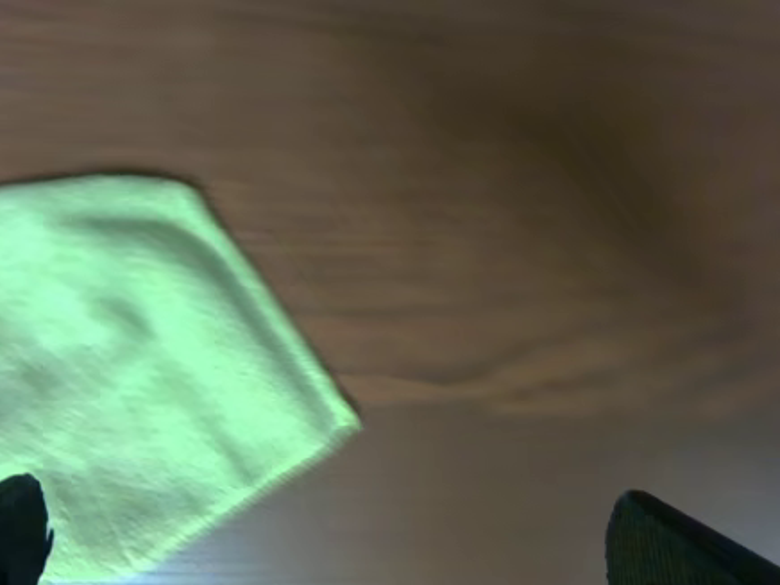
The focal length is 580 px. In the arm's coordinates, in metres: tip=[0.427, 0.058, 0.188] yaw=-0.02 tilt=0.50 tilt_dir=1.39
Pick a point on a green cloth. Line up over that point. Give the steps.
Green cloth: pixel (29, 328)
Going straight down, the gripper lands at: (291, 415)
Gap right in the picture ≈ -0.126 m
Gap up in the picture ≈ 0.042 m
Picture right, in the arm's axes = (cos(yaw), sin(yaw)) = (cos(-0.02), sin(-0.02)) = (1.000, -0.020)
Picture up, in the arm's axes = (-sin(yaw), cos(yaw)) = (0.020, 1.000)
Move = gap right × picture right + gap up × picture up = -0.126 × (1.000, -0.020) + 0.042 × (0.020, 1.000) = (-0.125, 0.045) m
Target = tip + move = (0.427, 0.058) + (-0.125, 0.045) = (0.302, 0.103) m
Distance to move = √((-0.125)² + 0.045²) = 0.133 m
Lined up already (within 0.02 m)? 0.133 ≥ 0.02, so no
